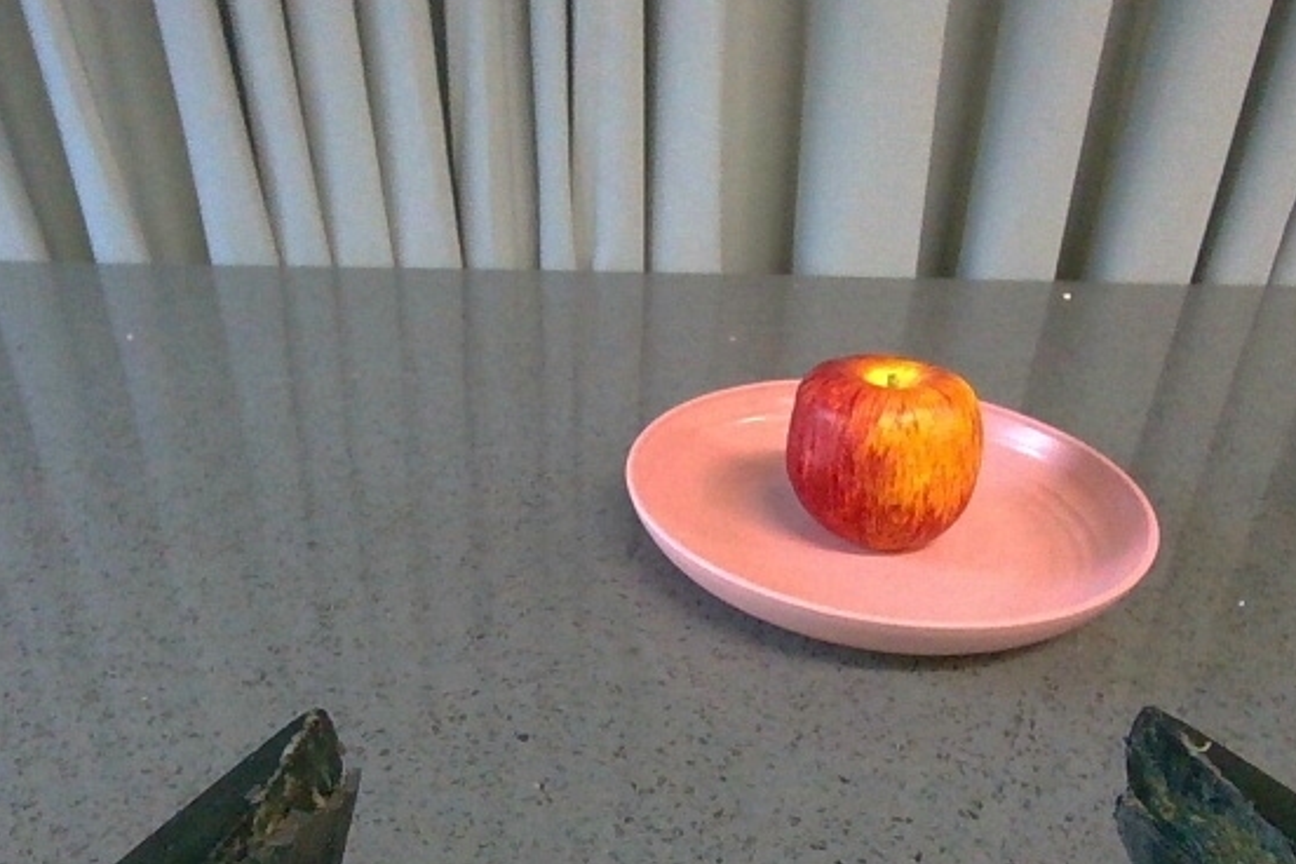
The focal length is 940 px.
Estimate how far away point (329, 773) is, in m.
0.095
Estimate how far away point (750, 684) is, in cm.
29.1
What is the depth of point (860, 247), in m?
0.715
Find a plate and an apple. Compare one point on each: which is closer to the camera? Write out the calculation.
Plate: at (705, 498), depth ≈ 37.9 cm
Apple: at (886, 451), depth ≈ 31.8 cm
Comparison: 31.8 < 37.9
Closer: apple
